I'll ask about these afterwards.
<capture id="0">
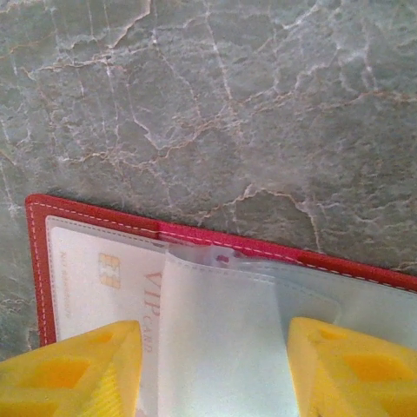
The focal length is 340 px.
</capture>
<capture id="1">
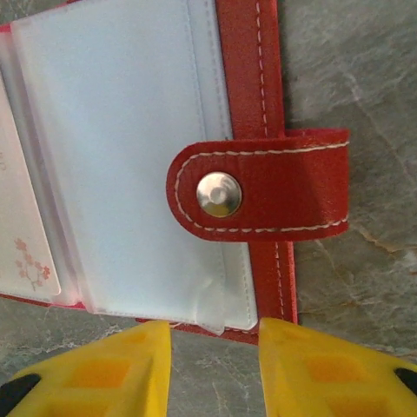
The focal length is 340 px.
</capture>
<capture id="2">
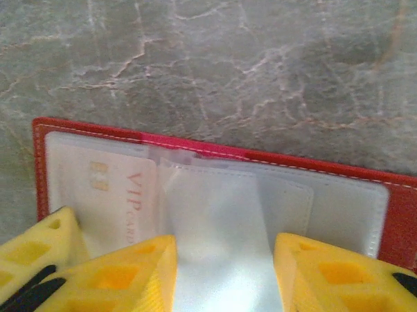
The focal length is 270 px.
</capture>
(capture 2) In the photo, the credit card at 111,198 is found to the left of the gripper.
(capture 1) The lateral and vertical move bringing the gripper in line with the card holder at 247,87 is 0.008 m right and 0.063 m up.
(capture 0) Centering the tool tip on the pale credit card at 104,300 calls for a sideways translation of 0.038 m left.
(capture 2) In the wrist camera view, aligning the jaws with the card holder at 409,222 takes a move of 0.055 m right and 0.016 m up.
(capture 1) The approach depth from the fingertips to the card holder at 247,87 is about 0.015 m.
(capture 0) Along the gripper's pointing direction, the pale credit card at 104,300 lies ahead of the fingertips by 0.025 m.
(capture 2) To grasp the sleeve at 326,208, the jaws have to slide right.
